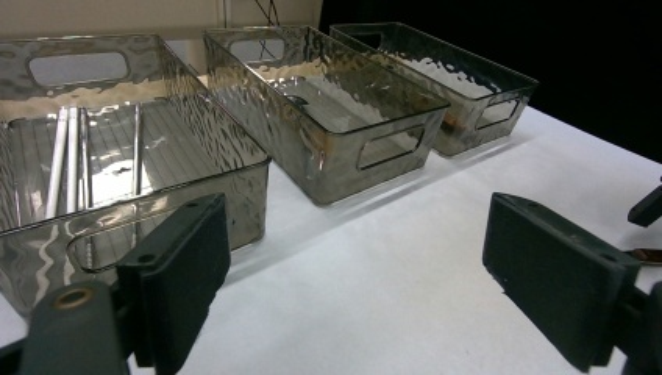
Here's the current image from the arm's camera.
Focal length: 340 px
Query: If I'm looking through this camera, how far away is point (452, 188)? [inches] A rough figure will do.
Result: about 14 in
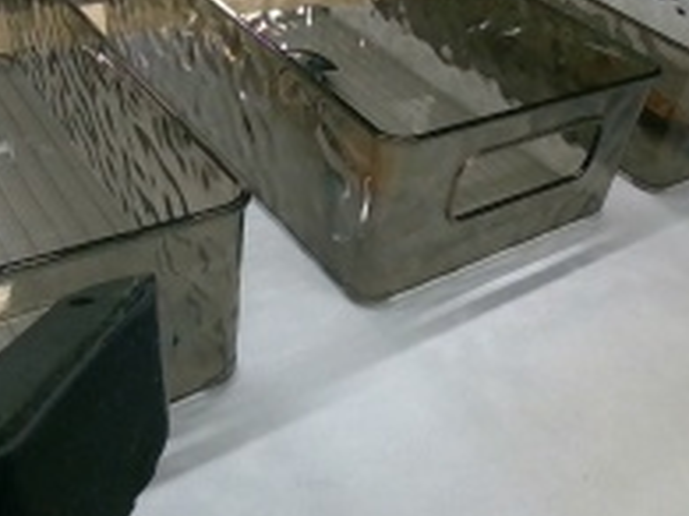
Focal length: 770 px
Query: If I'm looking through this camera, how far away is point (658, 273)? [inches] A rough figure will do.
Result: about 13 in
